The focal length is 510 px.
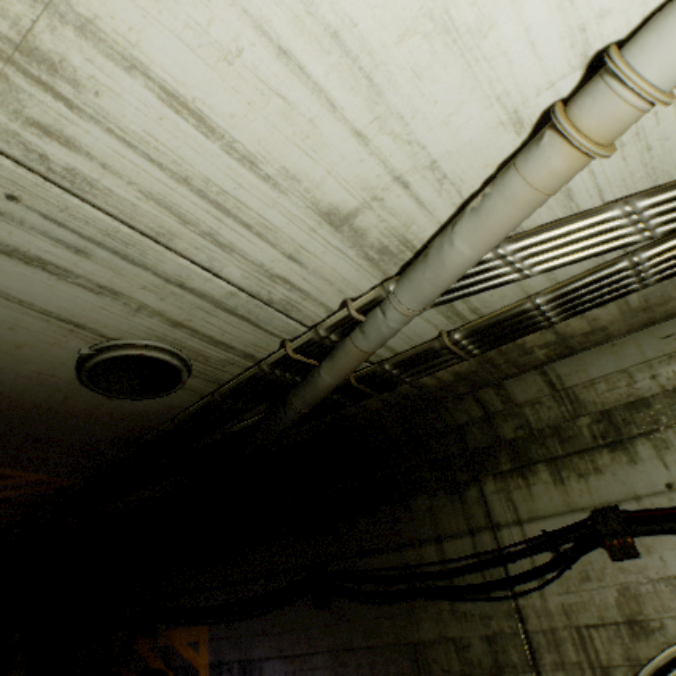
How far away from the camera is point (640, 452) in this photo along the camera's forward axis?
4590 millimetres

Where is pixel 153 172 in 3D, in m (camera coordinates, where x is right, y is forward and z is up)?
(-0.86, 2.25, 0.77)

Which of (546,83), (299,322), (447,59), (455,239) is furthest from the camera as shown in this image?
(299,322)

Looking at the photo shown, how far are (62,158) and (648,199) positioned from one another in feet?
9.56

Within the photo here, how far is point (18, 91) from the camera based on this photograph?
1806 millimetres

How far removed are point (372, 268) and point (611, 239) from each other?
133cm

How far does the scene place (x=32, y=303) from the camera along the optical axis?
2877 millimetres

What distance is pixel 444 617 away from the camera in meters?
4.98

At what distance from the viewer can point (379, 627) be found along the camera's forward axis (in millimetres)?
5277

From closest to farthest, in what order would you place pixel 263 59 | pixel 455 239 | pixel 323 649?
pixel 263 59
pixel 455 239
pixel 323 649

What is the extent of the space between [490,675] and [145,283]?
4.36 m

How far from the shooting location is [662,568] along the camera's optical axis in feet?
14.0

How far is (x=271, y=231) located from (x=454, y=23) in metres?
1.27

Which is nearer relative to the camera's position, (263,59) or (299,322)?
(263,59)

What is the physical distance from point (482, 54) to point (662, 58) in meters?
0.61

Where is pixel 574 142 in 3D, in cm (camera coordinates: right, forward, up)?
(96, 222, 81)

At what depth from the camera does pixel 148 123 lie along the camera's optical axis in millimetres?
2036

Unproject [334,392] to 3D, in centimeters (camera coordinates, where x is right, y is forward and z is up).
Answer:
(-6, 438, -45)

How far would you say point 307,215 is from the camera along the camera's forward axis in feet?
8.78

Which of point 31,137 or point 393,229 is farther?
point 393,229

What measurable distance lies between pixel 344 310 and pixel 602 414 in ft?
9.30

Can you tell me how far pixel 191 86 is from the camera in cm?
194
